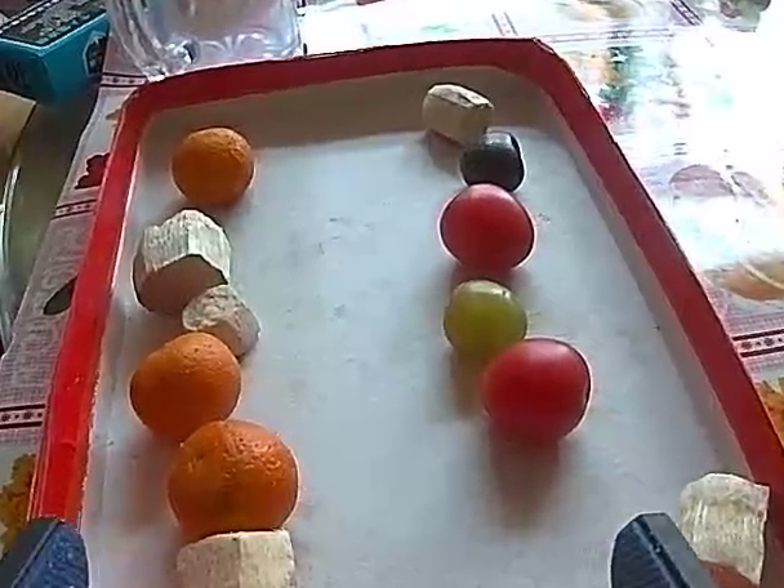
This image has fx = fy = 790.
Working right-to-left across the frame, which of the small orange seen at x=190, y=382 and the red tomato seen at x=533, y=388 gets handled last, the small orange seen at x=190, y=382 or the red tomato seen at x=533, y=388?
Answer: the small orange
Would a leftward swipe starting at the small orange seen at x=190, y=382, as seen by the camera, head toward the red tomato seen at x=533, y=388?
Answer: no
